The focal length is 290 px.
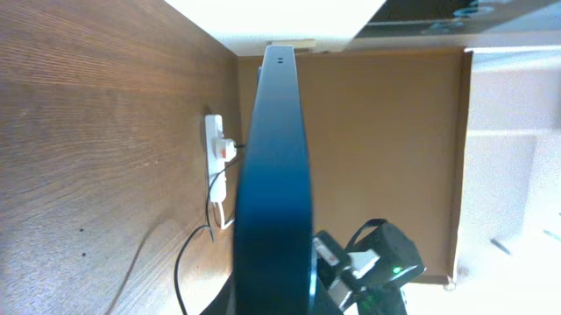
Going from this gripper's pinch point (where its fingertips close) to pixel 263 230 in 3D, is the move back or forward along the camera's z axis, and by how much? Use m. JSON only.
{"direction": "back", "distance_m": 0.035}

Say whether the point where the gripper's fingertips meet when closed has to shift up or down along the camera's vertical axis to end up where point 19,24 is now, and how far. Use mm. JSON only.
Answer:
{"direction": "up", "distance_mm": 137}

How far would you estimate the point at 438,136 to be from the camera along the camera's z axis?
99.5 cm

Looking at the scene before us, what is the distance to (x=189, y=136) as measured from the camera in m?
0.553

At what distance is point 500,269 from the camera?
2740 millimetres

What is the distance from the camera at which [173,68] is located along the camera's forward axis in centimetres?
48.0

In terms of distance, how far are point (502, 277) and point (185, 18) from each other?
3516 mm

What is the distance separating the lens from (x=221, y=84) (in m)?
0.778

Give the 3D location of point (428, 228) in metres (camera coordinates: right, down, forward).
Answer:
(0.544, 0.262, 1.047)

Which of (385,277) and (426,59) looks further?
(426,59)

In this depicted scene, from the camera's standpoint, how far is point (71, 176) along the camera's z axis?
264 millimetres

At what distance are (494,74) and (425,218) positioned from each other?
176.9cm

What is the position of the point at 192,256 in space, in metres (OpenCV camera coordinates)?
(-0.174, 0.194, 0.557)

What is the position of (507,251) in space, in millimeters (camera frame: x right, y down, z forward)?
(2165, 893, 2688)

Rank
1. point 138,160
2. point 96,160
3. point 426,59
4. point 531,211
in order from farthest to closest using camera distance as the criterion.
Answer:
point 531,211
point 426,59
point 138,160
point 96,160

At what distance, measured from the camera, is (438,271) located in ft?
3.522

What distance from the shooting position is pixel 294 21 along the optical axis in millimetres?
571

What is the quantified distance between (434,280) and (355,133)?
649 millimetres

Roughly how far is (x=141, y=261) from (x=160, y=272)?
6.2 centimetres

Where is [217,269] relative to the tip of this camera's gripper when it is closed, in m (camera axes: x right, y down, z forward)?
(-0.160, 0.251, 0.626)

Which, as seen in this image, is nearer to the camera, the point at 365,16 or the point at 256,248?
the point at 256,248

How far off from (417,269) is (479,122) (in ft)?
7.755

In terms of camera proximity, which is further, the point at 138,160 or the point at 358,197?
the point at 358,197

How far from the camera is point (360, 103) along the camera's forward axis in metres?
0.996

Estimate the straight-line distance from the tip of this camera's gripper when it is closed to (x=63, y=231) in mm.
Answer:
254

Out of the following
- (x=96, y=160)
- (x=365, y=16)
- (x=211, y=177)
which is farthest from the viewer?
(x=211, y=177)

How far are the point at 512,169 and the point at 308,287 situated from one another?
10.642ft
